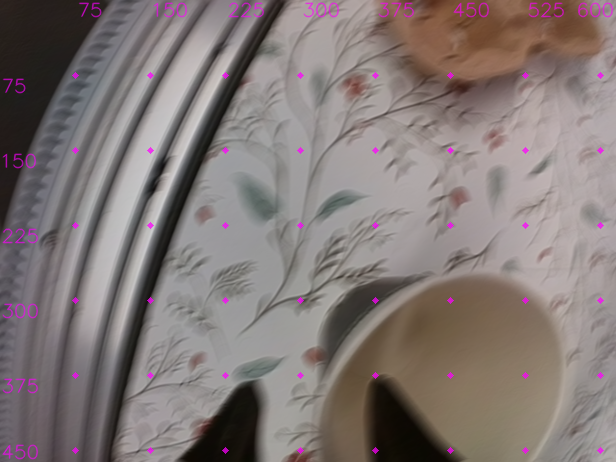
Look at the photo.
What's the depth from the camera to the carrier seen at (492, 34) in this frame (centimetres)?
Approx. 17.4 cm.
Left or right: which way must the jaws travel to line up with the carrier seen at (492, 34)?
Right.
